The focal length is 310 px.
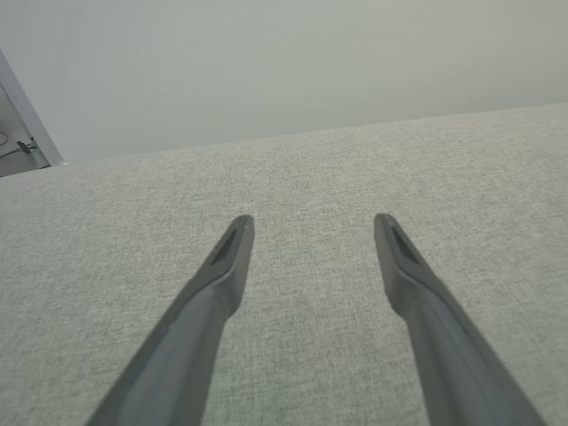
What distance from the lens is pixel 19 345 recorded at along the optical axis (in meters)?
0.131

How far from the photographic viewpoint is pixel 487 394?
2.07 inches

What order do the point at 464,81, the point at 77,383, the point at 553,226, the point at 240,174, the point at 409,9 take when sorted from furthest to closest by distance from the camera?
the point at 464,81 > the point at 409,9 > the point at 240,174 > the point at 553,226 > the point at 77,383

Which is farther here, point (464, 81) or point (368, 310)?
point (464, 81)

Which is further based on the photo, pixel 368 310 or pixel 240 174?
pixel 240 174

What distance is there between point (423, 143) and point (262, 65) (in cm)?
30.8

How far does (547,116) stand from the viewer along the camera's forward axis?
268 millimetres

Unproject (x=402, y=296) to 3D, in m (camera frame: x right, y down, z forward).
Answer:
(0.032, 0.022, 0.080)

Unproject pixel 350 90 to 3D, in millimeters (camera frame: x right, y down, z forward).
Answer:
(107, -200, 478)

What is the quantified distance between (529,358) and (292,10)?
0.455 m

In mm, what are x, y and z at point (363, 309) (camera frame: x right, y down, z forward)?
(33, 40, 124)

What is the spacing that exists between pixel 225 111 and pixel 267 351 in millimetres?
446

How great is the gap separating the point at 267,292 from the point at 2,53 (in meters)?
0.555

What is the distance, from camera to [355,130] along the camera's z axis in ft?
0.927

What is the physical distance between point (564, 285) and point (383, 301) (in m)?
0.078

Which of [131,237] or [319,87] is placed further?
[319,87]

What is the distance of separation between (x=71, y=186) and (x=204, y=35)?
297 mm

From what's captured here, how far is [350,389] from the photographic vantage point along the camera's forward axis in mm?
103

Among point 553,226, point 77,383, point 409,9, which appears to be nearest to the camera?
point 77,383

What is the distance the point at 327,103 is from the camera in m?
0.491

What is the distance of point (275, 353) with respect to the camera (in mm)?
115

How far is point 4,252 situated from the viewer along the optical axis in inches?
7.16

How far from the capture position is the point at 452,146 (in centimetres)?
22.6
